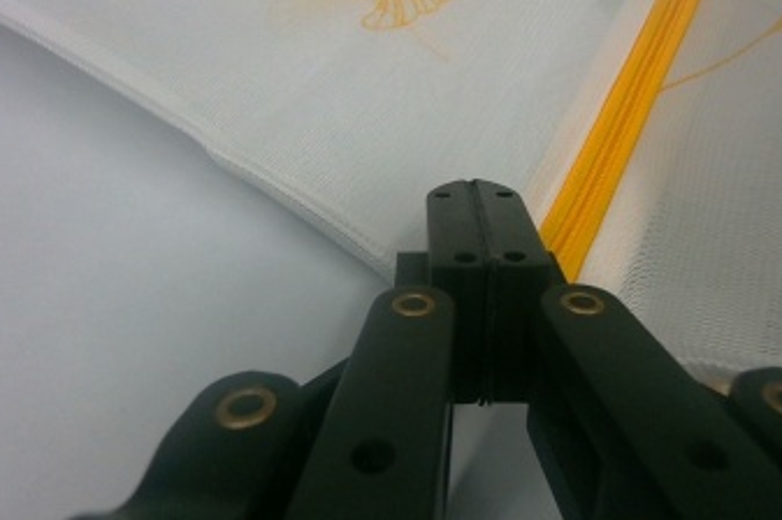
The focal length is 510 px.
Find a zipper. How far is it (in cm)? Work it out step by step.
Pixel: (627, 91)
Opposite edges: (604, 104), (644, 122)
Apparent span = sqrt((644 - 604)**2 + (122 - 104)**2) = 44 px
True span ~ 1.1 cm
Distance from the camera = focal length * true span / apparent span = 510 * 1.1 / 44 = 12.8 cm
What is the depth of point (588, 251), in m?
0.105
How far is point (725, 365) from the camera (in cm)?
9.6
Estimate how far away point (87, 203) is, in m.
0.114
